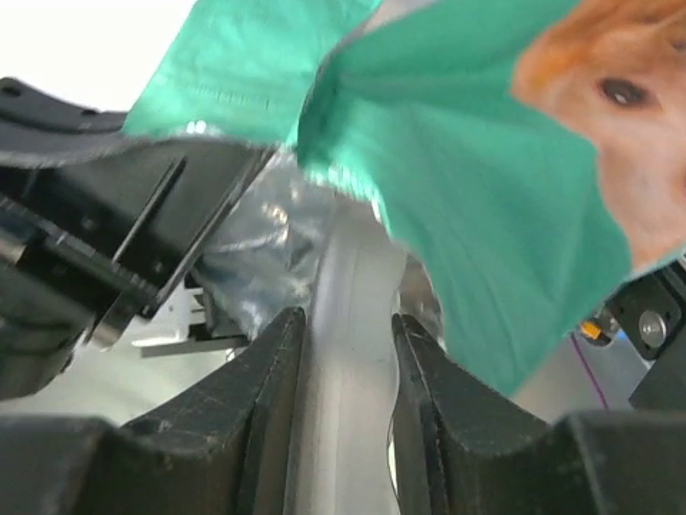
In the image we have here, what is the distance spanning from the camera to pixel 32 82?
0.59 meters

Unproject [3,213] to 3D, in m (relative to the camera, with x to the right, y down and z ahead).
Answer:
(-0.122, -0.016, 0.205)

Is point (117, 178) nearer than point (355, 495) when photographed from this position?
No

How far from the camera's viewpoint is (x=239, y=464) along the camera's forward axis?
2.42 inches

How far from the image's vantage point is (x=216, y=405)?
0.08 meters

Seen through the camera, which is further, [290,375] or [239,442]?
[290,375]

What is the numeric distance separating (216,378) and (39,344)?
19.8 cm

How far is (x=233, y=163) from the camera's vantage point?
0.647 ft

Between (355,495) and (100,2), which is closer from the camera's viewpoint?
(355,495)

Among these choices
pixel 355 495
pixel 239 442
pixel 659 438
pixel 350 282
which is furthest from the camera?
pixel 350 282

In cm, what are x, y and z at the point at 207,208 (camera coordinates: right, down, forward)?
(-4.9, -1.8, 20.6)

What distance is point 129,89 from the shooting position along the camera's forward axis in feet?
2.00

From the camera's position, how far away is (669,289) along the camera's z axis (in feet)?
1.43

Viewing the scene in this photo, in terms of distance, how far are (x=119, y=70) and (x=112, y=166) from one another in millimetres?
452

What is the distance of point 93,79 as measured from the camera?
59.7 cm

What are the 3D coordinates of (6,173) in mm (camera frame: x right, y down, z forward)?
(-122, -31, 206)

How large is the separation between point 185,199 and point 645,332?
1.377 feet

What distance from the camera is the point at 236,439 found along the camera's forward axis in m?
0.06

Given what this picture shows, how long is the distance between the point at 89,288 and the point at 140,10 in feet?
1.43

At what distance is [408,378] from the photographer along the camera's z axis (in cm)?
9.7

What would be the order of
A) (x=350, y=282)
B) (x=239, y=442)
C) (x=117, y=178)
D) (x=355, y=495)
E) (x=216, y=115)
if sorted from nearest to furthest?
(x=239, y=442) < (x=355, y=495) < (x=350, y=282) < (x=216, y=115) < (x=117, y=178)

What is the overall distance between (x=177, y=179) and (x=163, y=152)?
0.035 ft

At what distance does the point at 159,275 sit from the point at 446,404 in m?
0.16
